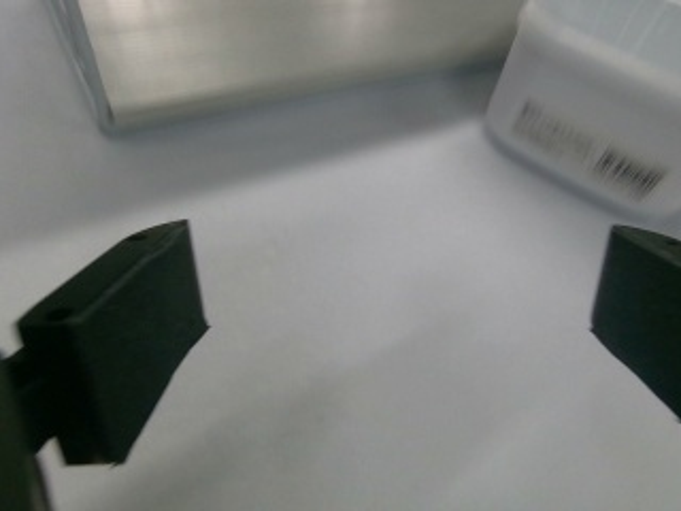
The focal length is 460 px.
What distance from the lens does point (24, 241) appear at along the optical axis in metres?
0.15

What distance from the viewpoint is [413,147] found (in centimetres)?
20.5

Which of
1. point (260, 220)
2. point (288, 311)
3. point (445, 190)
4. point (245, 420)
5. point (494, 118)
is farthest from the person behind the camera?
point (494, 118)

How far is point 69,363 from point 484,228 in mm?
151

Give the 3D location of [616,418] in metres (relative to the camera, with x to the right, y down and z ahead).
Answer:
(0.086, 0.051, 0.138)

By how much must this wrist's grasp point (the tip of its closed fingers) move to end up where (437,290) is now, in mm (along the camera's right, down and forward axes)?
(18, 10, 50)

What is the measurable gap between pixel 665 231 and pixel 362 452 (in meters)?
0.16

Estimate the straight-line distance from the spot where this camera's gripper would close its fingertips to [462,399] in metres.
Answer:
0.05

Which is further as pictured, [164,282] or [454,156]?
[454,156]

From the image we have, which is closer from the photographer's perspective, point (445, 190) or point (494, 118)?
point (445, 190)

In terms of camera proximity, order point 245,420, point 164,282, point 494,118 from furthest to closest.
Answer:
point 494,118 > point 245,420 > point 164,282

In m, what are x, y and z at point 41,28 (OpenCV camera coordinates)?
(-0.138, -0.105, 0.220)

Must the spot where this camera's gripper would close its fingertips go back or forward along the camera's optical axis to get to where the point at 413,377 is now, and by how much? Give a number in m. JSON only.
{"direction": "forward", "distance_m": 0.029}

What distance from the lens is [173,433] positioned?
0.12m

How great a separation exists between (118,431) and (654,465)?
0.14m

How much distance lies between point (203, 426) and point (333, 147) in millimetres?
122

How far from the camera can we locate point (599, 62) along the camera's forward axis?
184mm

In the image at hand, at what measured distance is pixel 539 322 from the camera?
0.16 meters

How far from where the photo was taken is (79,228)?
159mm

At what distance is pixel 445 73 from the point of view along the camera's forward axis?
24.5cm

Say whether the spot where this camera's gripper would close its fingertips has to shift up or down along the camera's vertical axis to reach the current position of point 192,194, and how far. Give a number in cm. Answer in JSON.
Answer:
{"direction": "up", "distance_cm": 2.4}

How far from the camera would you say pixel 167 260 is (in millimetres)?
85

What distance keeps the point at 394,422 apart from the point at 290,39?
0.578 ft

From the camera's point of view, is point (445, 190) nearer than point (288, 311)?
No

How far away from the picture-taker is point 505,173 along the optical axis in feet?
0.66

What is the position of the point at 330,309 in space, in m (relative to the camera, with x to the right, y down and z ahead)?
(-0.003, 0.018, 0.151)

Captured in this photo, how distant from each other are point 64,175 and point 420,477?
158mm
